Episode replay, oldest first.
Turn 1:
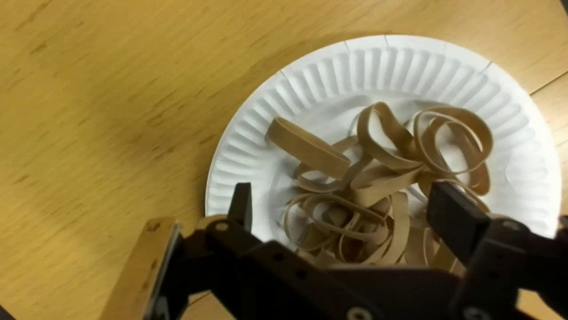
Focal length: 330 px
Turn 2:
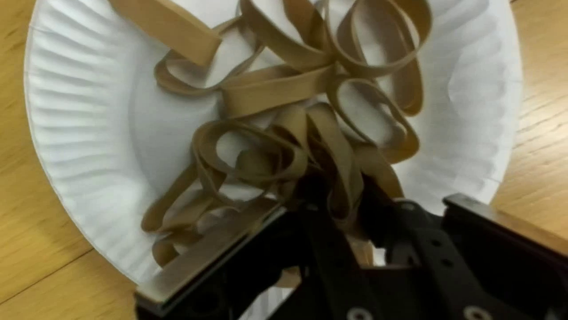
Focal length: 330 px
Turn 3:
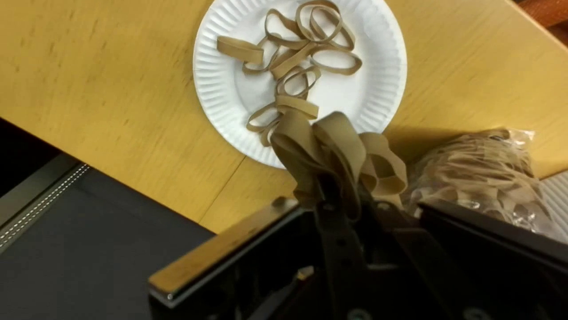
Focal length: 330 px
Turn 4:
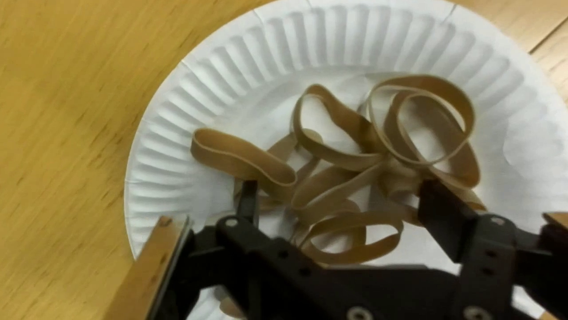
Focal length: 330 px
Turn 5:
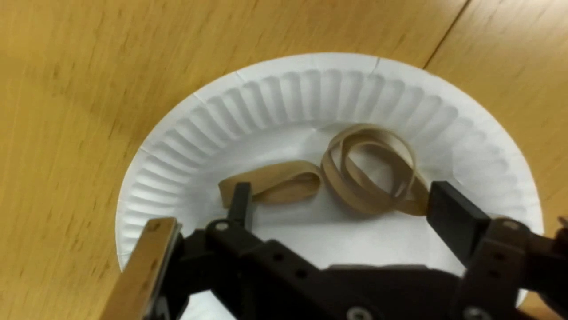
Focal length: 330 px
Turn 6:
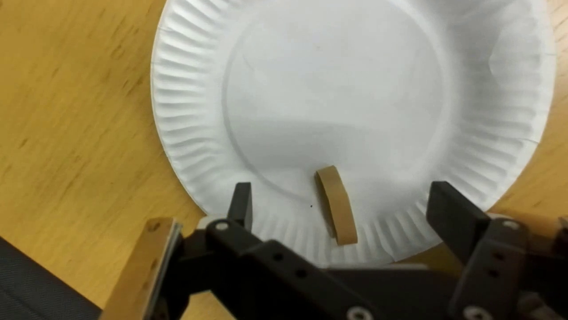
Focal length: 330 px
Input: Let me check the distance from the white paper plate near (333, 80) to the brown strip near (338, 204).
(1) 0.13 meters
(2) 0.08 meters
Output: (2)
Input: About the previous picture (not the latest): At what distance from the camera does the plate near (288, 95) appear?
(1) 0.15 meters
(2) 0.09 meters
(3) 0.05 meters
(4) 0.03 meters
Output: (1)
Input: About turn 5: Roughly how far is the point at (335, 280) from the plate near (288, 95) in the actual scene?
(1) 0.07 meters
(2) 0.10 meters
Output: (2)
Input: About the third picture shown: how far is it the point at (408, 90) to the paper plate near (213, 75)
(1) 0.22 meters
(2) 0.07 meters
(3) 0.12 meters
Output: (1)
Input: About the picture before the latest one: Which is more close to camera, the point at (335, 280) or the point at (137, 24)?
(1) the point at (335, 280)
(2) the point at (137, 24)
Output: (1)
